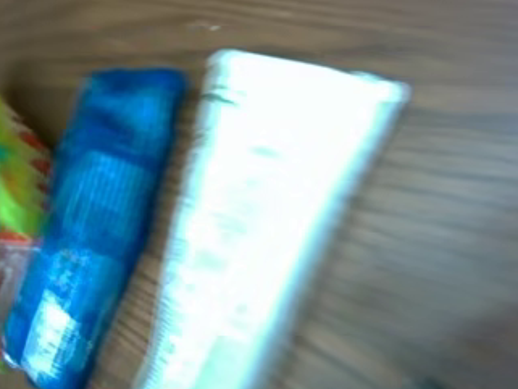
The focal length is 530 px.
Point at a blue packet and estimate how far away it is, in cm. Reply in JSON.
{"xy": [118, 139], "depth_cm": 24.9}
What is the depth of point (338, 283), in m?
0.219
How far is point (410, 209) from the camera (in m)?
0.206
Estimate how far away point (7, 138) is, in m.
0.260
